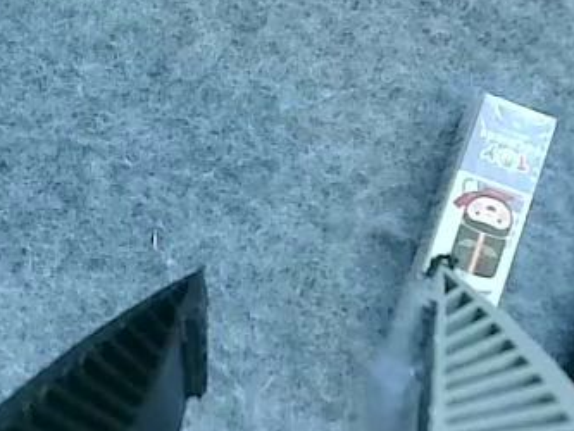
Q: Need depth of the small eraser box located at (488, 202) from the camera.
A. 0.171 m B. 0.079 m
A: A.
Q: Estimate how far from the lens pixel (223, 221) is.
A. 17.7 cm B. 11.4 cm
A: A.
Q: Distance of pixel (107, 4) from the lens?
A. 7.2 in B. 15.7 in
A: A.
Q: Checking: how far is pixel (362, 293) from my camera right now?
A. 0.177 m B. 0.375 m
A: A.
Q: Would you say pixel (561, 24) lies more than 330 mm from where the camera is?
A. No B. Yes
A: A.
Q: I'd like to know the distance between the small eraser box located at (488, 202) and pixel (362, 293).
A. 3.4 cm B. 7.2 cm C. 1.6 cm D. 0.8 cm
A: A.
